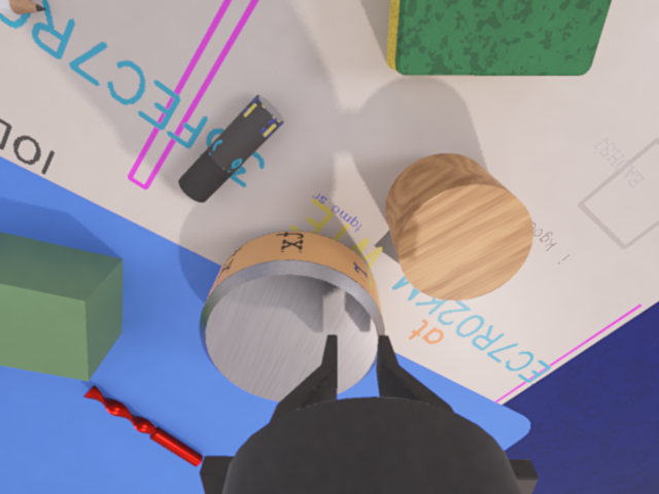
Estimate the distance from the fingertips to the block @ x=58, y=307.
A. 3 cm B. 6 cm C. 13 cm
C. 13 cm
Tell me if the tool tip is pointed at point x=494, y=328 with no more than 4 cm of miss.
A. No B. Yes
A. No
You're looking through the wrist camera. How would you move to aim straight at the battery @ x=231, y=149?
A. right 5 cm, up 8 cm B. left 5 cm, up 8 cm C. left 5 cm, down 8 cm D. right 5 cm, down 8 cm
B. left 5 cm, up 8 cm
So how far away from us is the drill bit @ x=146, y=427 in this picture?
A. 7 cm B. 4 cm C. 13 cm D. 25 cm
D. 25 cm
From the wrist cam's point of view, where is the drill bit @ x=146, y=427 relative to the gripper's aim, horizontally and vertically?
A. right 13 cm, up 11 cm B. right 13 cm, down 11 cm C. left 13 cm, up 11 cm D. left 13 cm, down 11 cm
D. left 13 cm, down 11 cm
